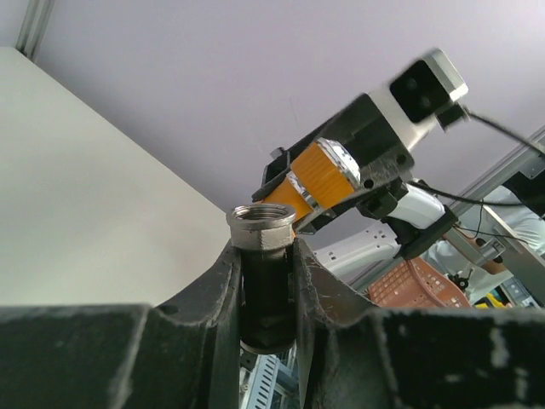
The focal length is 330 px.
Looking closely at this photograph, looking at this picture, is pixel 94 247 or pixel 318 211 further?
pixel 94 247

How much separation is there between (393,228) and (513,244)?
47.4 cm

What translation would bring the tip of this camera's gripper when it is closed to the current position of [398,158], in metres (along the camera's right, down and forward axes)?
(0.098, -0.054, 0.106)

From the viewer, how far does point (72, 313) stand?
3.5 cm

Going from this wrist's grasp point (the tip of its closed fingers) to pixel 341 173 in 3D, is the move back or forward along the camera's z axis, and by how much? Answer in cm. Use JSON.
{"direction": "forward", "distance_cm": 5.3}

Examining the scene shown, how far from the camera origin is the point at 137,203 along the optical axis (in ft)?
2.142

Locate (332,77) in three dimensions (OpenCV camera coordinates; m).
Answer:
(0.123, -0.272, 0.707)

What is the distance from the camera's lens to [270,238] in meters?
0.117

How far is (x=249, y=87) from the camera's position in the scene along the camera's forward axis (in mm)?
747

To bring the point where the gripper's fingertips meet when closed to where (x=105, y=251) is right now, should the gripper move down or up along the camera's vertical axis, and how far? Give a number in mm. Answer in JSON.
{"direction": "down", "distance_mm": 57}

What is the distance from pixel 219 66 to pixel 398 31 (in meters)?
0.381

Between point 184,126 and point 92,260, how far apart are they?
415 millimetres

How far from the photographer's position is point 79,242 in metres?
0.514

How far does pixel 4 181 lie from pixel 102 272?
20.6cm

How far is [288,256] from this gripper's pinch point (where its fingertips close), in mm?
27

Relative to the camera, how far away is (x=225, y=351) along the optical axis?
7.8 cm

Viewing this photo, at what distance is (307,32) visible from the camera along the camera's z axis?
0.681 meters

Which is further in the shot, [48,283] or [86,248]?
[86,248]

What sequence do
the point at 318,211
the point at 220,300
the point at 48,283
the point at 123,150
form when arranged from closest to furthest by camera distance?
the point at 220,300, the point at 318,211, the point at 48,283, the point at 123,150

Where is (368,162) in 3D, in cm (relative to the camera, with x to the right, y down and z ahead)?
(7.2, -3.3, 25.6)

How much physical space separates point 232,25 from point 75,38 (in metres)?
0.381

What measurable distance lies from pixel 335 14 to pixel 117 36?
49.1 centimetres

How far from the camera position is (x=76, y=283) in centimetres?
46.6

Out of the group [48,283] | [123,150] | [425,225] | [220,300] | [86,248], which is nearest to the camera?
[220,300]

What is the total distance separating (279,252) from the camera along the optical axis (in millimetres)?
120

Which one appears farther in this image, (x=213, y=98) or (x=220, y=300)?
(x=213, y=98)

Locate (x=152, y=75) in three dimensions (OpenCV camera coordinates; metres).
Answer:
(-0.286, -0.304, 0.771)
